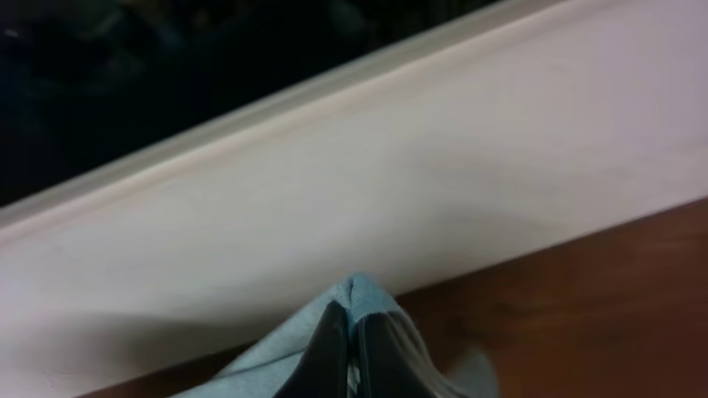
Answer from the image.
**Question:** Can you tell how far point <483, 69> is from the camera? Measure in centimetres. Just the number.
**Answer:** 36.6

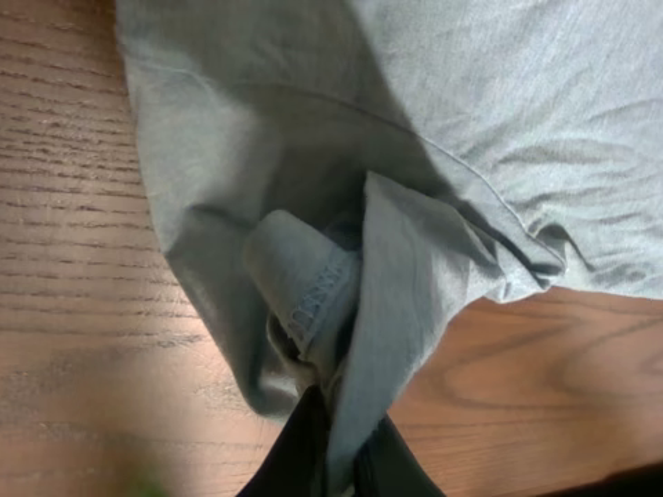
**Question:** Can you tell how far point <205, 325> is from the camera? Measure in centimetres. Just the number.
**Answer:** 18.3

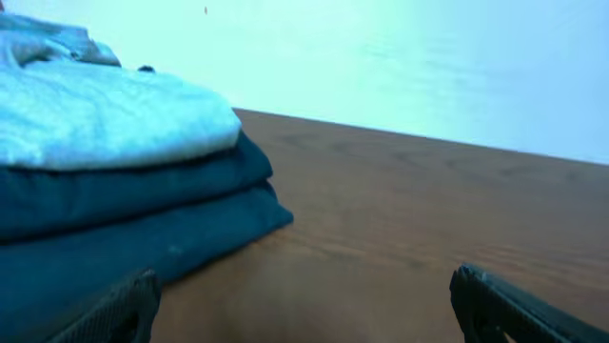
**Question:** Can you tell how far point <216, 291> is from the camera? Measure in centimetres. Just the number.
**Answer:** 26.9

